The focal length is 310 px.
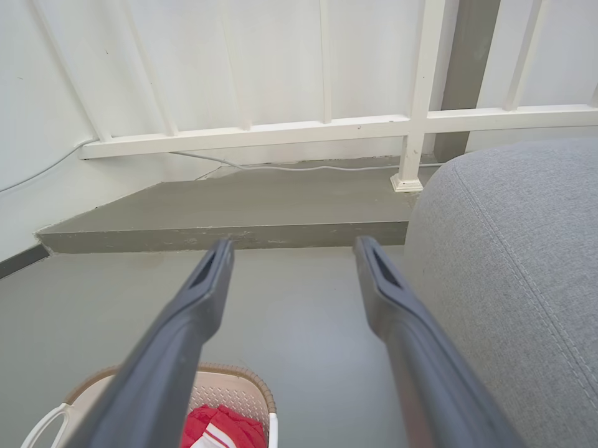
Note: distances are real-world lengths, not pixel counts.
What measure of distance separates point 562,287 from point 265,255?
0.590 m

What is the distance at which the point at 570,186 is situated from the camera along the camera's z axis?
0.302m

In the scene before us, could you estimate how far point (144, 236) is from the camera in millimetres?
776

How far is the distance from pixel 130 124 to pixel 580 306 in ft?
3.152

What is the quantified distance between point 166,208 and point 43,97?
15.10 inches

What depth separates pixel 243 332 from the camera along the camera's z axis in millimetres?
593

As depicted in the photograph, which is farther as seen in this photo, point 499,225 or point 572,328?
point 499,225

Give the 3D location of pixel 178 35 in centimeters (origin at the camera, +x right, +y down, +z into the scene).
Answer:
(-31.9, -50.4, 79.2)

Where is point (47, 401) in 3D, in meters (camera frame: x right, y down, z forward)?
(-0.446, 0.317, 0.509)

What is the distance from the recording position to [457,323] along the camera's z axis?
31.0cm

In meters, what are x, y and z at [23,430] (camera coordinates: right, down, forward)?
(-0.460, 0.348, 0.471)

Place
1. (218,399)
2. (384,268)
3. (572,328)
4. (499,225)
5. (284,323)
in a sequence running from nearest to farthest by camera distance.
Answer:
1. (384,268)
2. (572,328)
3. (499,225)
4. (218,399)
5. (284,323)

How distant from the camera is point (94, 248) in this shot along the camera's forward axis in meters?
0.816

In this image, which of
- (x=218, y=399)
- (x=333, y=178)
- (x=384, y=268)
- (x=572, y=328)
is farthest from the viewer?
(x=333, y=178)

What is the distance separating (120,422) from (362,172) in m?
0.887

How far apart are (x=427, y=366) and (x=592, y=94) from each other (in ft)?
2.961

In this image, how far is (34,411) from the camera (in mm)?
496

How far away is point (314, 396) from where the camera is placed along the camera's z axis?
49.3 cm

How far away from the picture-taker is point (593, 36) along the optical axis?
2.026 ft

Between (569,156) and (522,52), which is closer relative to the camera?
(569,156)

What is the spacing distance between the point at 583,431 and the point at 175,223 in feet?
2.556

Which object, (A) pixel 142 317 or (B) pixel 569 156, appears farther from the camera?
(A) pixel 142 317

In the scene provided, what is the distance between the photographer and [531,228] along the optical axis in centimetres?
28.3
